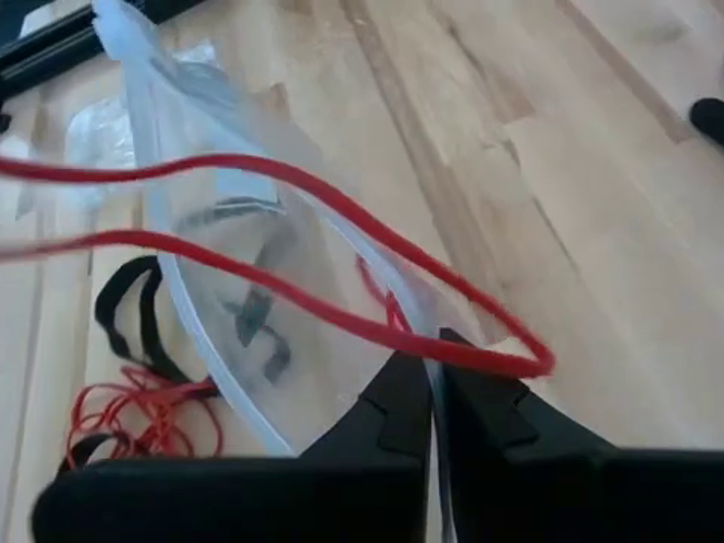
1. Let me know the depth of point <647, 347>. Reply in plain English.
The estimated depth of point <647, 347> from the camera is 0.218 metres.
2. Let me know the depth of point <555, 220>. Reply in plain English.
The estimated depth of point <555, 220> from the camera is 0.265 metres.
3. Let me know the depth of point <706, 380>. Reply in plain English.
The estimated depth of point <706, 380> from the camera is 0.204 metres.
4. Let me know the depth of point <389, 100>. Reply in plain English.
The estimated depth of point <389, 100> from the camera is 0.356 metres.
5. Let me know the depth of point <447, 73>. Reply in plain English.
The estimated depth of point <447, 73> from the camera is 0.350 metres.
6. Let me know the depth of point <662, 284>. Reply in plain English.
The estimated depth of point <662, 284> from the camera is 0.230 metres.
